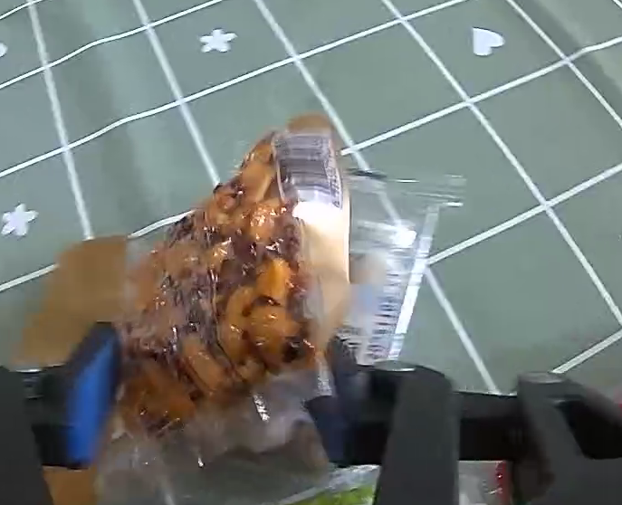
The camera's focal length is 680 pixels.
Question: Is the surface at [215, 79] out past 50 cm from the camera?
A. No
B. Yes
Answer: A

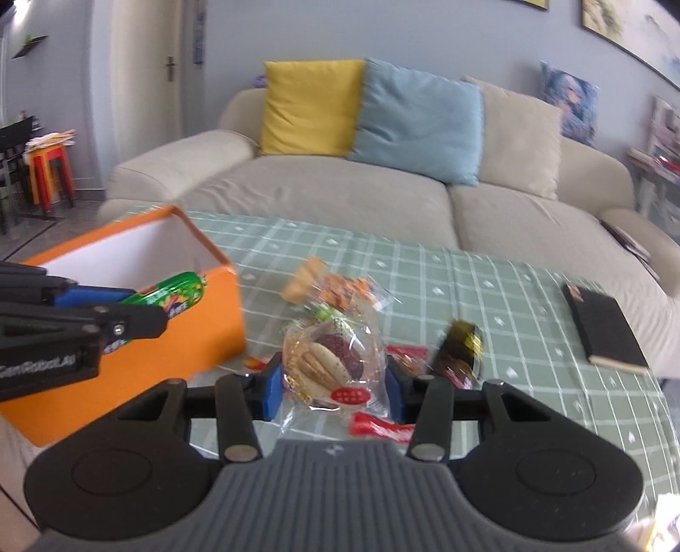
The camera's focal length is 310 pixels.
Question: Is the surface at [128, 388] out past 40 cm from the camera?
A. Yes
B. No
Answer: B

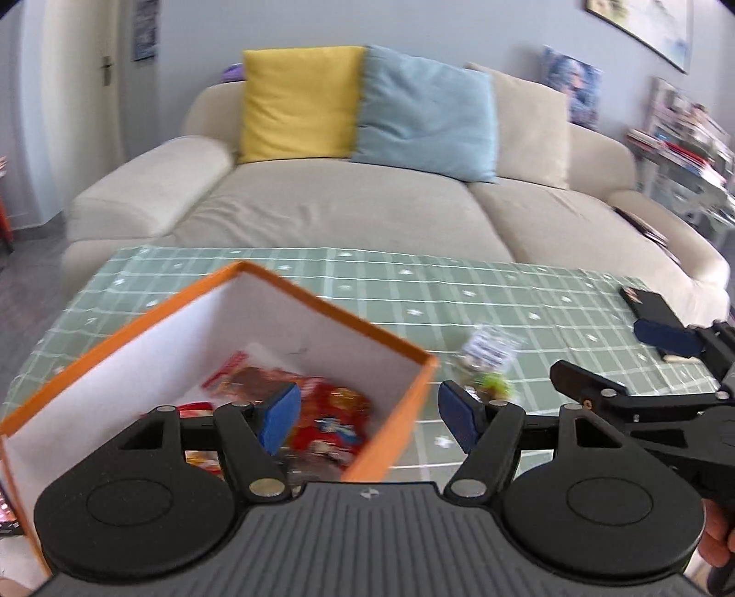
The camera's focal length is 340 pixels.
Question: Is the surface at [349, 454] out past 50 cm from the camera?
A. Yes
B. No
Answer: B

